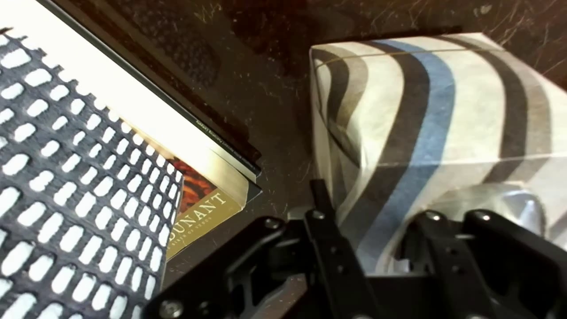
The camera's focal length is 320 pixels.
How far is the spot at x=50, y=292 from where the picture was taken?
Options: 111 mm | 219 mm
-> 111 mm
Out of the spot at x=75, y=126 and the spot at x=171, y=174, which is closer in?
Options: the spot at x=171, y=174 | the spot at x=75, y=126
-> the spot at x=75, y=126
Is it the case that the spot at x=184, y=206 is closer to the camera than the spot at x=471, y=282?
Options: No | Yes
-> No
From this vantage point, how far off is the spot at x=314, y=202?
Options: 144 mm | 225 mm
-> 144 mm
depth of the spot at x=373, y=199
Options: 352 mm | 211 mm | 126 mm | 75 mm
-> 126 mm
